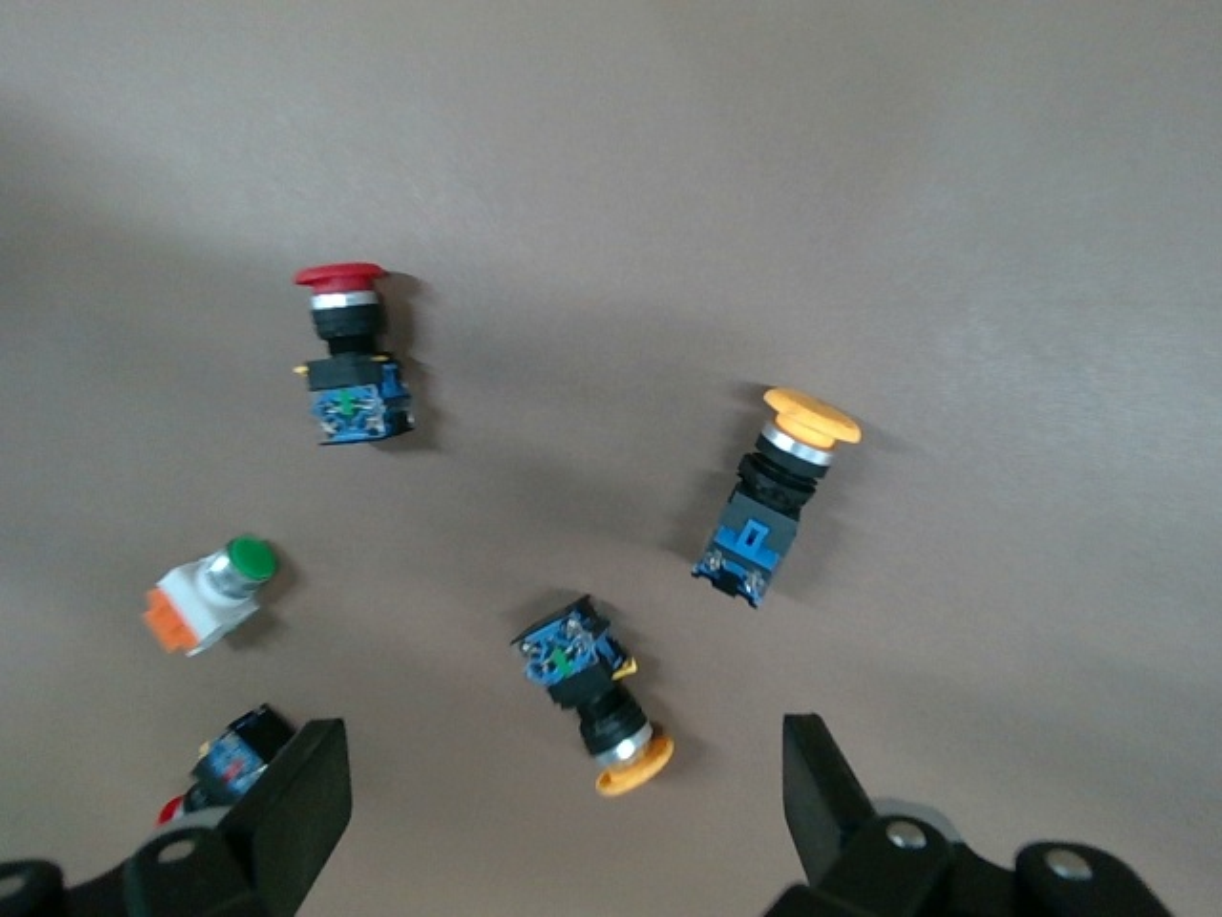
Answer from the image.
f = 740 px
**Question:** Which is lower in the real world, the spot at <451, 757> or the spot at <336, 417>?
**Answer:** the spot at <451, 757>

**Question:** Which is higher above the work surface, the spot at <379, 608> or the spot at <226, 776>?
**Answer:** the spot at <226, 776>

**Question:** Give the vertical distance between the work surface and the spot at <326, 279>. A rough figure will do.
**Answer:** 1 inch

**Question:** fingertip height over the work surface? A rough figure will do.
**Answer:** 7 inches

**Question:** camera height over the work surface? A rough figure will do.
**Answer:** 12 inches

